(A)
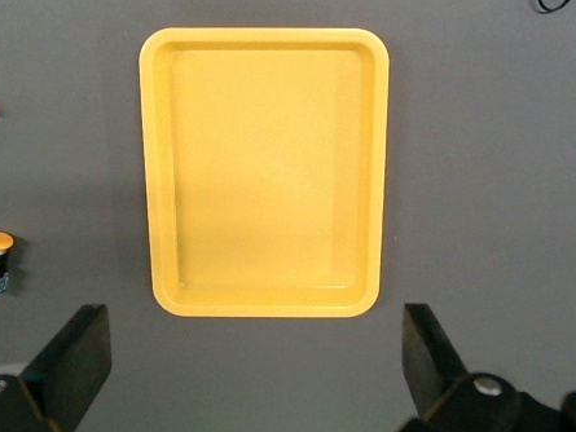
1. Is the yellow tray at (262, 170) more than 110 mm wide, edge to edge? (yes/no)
yes
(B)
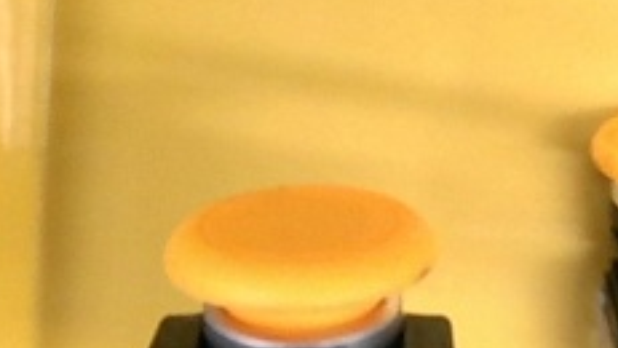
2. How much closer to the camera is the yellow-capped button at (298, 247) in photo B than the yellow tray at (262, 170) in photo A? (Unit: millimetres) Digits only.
435
